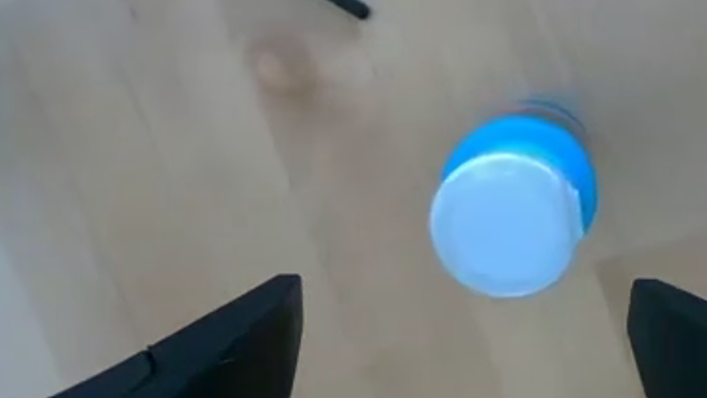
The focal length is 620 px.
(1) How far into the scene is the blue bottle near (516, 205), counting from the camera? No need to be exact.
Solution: 4 in.
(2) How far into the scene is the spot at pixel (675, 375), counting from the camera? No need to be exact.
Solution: 3 in.
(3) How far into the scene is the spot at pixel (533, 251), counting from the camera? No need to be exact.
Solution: 4 in.
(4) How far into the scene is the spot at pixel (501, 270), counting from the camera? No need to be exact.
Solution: 4 in.
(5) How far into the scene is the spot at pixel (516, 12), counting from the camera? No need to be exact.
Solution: 8 in.
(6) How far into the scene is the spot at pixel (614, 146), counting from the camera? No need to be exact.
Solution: 8 in.
